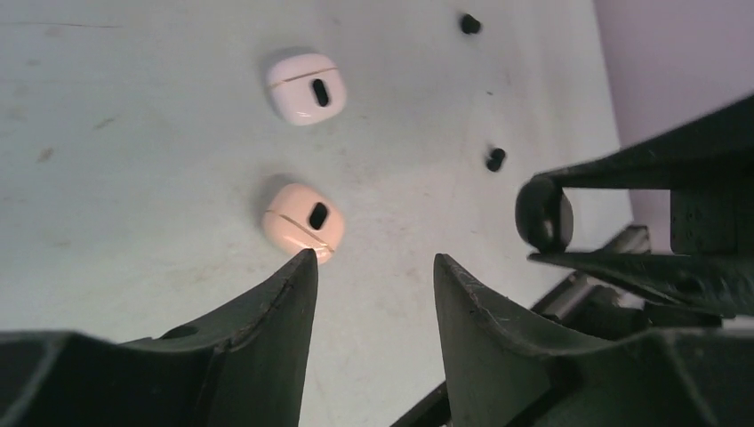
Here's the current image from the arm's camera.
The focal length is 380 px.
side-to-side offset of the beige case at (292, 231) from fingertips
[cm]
5.2 cm to the left
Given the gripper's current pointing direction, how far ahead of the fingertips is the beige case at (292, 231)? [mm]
62 mm
